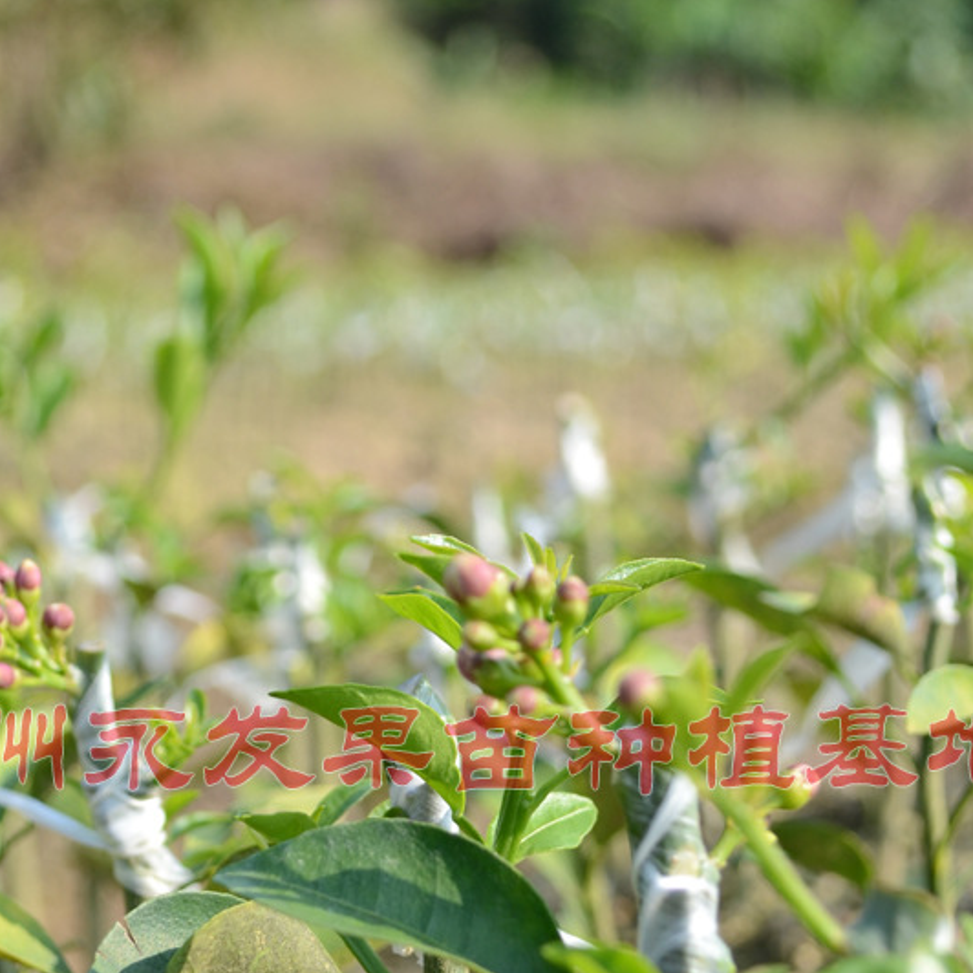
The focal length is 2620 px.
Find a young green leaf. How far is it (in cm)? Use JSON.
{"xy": [200, 955], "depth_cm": 62.0}
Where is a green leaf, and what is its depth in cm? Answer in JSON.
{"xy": [423, 906], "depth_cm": 58.3}
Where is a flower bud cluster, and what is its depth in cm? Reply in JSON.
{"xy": [0, 624], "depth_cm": 65.5}
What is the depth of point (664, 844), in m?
0.571
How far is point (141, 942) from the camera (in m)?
0.628
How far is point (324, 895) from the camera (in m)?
0.579
